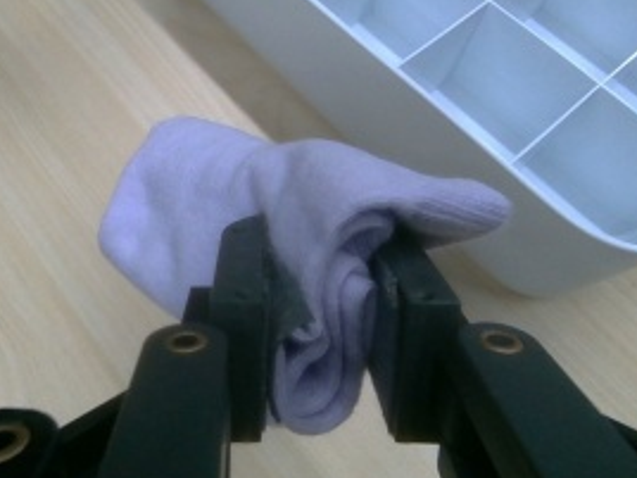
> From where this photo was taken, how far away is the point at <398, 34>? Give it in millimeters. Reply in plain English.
Along the camera's viewing axis, the point at <398, 34> is 294 mm out.
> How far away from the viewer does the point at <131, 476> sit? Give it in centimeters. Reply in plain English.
The z-distance from the camera to the point at <131, 476> is 4.6 cm.
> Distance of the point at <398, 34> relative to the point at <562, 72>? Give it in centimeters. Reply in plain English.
The distance of the point at <562, 72> from the point at <398, 34> is about 9.5 cm.
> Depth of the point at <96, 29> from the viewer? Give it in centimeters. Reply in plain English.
The point at <96, 29> appears at a camera distance of 28.3 cm.
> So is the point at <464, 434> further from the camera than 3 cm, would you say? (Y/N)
Y
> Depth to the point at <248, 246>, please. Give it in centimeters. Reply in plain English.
In camera coordinates, the point at <248, 246> has a depth of 8.6 cm.
